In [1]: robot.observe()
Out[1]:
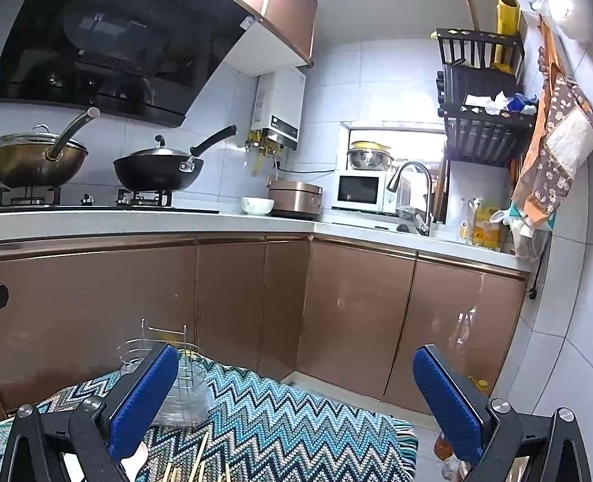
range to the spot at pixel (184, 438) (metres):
0.333
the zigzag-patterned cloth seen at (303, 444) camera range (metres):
0.363
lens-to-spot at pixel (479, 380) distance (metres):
0.758
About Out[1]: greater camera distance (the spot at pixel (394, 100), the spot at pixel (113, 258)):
spot at pixel (394, 100)
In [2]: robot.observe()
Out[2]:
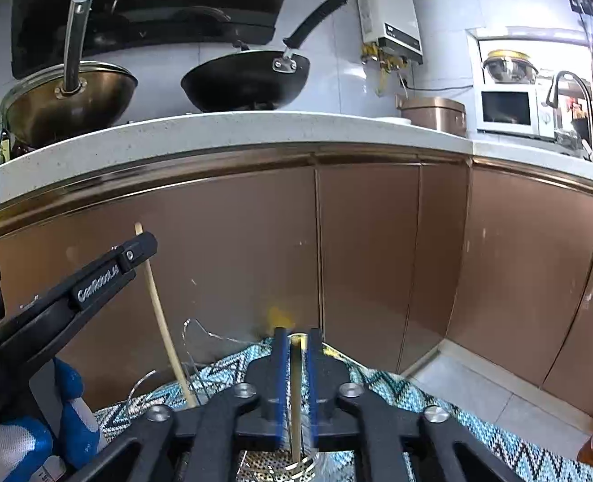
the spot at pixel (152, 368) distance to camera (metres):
0.330
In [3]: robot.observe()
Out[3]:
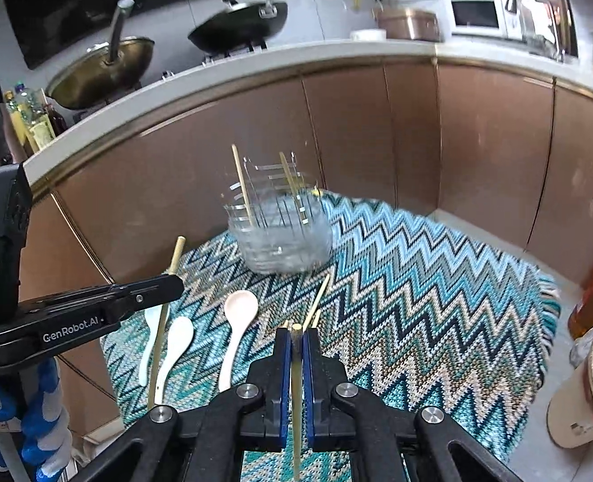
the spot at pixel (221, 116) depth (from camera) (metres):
0.500
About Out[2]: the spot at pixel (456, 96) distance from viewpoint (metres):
1.113
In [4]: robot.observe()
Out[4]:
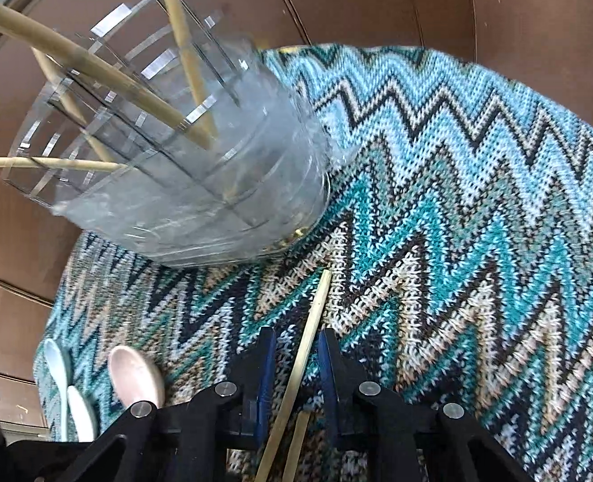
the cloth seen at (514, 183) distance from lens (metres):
0.118
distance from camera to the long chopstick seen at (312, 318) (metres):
0.127
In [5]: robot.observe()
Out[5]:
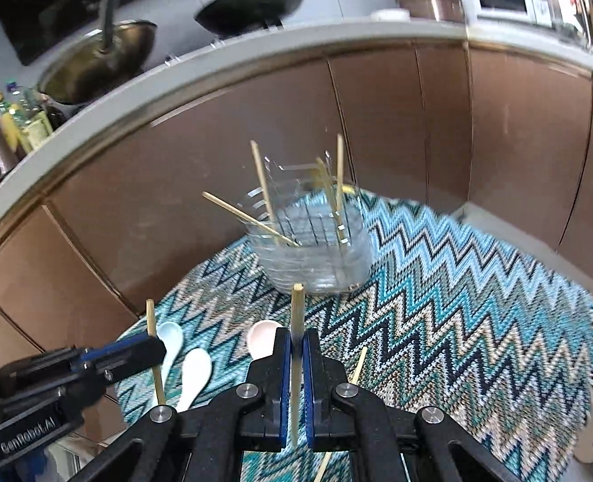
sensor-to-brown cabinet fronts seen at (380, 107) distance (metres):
0.577
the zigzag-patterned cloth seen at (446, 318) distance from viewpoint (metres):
0.287
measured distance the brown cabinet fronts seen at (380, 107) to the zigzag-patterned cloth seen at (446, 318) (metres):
0.498
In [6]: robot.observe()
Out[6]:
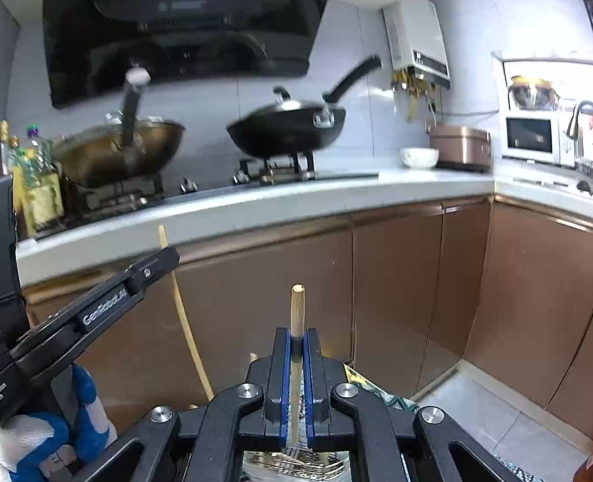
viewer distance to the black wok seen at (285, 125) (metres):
0.591
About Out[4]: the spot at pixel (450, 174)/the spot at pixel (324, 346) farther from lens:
spot at pixel (450, 174)
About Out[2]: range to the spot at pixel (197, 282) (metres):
0.347
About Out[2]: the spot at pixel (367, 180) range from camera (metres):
0.477
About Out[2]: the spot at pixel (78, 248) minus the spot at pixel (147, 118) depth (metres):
-0.473
